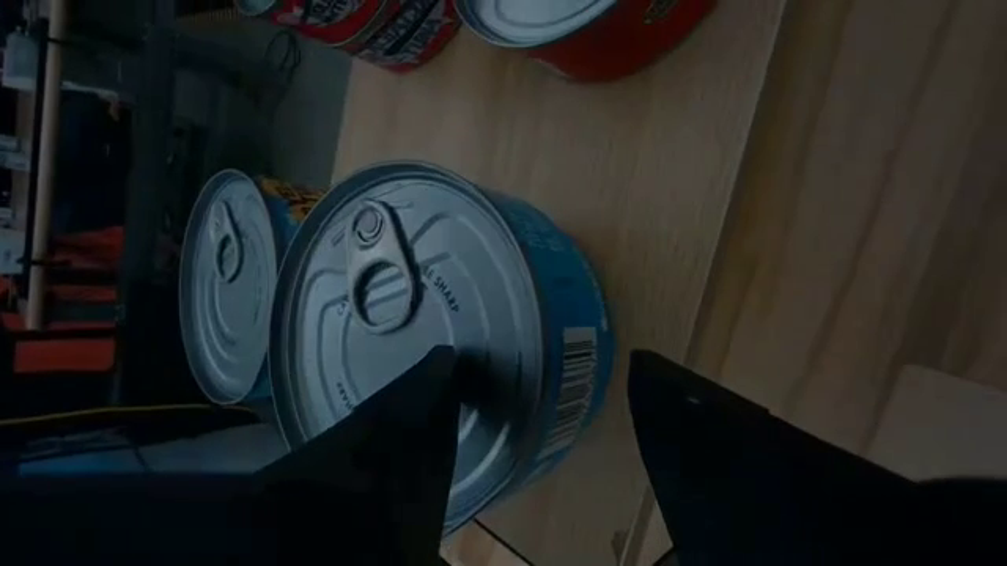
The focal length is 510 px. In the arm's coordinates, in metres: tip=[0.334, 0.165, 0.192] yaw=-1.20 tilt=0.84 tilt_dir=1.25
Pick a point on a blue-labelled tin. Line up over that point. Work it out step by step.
Blue-labelled tin: at (433, 329)
Where the gripper would land: (554, 376)
Error right in the image ≈ -0.026 m
Error up in the image ≈ 0.010 m
Image right, in the arm's axes = (cos(yaw), sin(yaw)) = (cos(-1.20), sin(-1.20)) = (0.362, -0.932)
Image up, in the arm's axes = (-sin(yaw), cos(yaw)) = (0.932, 0.362)
Move = error right × image right + error up × image up = -0.026 × (0.362, -0.932) + 0.010 × (0.932, 0.362) = (0.000, 0.028) m
Goal = tip + move = (0.334, 0.165) + (0.000, 0.028) = (0.334, 0.193) m
Length of the move = √(0.000² + 0.028²) = 0.028 m
Lined up already (within 0.02 m)? 0.028 ≥ 0.02, so no
